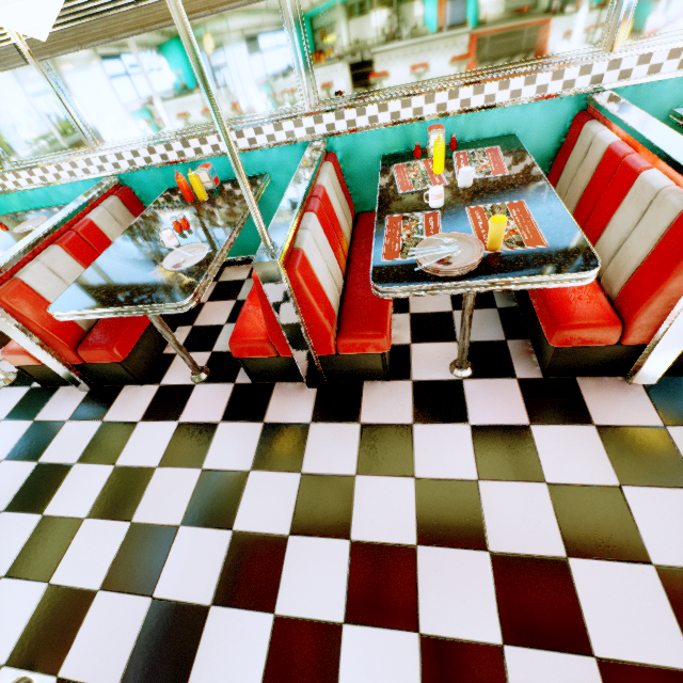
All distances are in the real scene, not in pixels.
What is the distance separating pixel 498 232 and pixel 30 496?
329 centimetres

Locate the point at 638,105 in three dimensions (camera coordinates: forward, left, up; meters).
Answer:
(2.37, -2.06, 1.64)

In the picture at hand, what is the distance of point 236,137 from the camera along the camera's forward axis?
9.20 ft

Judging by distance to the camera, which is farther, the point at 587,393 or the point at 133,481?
the point at 133,481

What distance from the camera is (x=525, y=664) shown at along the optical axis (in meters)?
1.35

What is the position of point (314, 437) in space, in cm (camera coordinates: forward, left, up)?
(219, 17, -61)

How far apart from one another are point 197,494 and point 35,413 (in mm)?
1832

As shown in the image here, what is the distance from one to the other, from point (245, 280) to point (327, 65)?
196 centimetres

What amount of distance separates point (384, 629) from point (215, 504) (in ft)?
3.65

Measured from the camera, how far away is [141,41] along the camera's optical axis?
2438 mm

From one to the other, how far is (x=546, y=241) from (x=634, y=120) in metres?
1.08

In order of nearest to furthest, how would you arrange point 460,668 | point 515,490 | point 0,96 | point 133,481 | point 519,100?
point 460,668, point 515,490, point 133,481, point 519,100, point 0,96

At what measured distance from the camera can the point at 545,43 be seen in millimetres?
2213

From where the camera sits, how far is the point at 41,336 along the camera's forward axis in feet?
7.98

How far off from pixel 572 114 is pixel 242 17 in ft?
7.83

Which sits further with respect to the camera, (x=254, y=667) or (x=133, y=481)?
(x=133, y=481)

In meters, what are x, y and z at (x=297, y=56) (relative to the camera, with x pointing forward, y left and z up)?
(2.38, 0.31, 1.99)

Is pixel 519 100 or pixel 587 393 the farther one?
pixel 519 100

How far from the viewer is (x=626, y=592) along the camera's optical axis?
1.43 meters

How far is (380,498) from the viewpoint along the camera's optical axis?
1866mm

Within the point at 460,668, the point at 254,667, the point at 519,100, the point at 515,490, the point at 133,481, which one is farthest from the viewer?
the point at 519,100

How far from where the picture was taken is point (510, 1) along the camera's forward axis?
209 cm

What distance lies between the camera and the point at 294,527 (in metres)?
1.85
